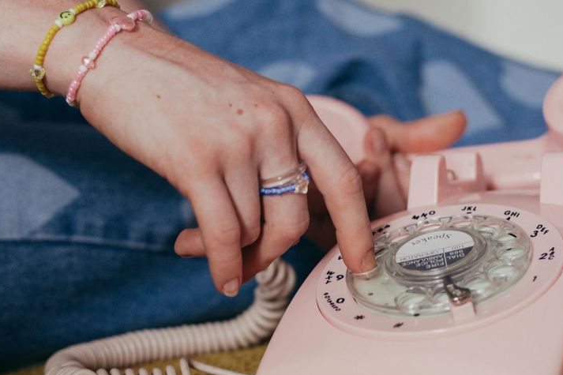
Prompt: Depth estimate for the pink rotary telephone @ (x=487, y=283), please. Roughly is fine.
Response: 58cm

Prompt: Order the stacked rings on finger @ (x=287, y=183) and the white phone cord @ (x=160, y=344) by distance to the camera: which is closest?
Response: the stacked rings on finger

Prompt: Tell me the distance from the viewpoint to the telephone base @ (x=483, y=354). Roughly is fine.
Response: 53cm

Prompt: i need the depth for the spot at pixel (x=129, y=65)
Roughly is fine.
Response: 56cm

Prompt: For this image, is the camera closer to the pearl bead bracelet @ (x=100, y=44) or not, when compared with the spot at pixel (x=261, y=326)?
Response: yes

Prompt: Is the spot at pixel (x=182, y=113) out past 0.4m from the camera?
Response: yes

